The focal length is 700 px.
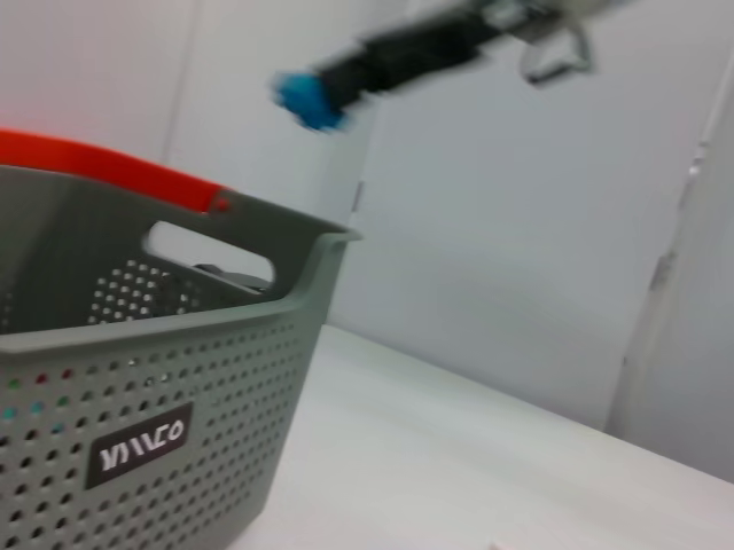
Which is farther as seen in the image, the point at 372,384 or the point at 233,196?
the point at 372,384

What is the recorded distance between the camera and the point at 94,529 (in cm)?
28.2

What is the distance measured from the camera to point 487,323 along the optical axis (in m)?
0.919

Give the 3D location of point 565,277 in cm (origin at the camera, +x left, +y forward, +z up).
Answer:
(-25.8, 87.9, 0.2)

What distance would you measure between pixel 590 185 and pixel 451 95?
0.210m

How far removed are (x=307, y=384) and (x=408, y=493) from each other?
0.212 meters

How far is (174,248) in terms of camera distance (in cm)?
68.9

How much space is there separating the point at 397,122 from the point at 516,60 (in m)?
0.169

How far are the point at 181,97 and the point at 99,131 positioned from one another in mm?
91

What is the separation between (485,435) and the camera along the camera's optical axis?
0.717 metres

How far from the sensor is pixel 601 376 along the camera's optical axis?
34.47 inches

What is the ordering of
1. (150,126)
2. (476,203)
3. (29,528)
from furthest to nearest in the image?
(476,203)
(150,126)
(29,528)

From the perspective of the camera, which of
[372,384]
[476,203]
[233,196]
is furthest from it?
[476,203]

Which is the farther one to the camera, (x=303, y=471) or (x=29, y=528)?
(x=303, y=471)

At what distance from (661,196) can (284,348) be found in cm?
61.6

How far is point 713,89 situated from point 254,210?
0.599 meters

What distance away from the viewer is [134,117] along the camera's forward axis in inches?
22.51

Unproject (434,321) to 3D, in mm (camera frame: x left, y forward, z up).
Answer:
(-100, 944, -57)

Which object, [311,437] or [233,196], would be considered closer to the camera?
[233,196]

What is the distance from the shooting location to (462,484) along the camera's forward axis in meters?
0.589

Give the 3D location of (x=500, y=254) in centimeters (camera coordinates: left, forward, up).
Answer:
(-18.2, 90.5, 3.2)

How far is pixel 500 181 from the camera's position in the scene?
2.940 ft

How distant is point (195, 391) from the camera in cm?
31.4
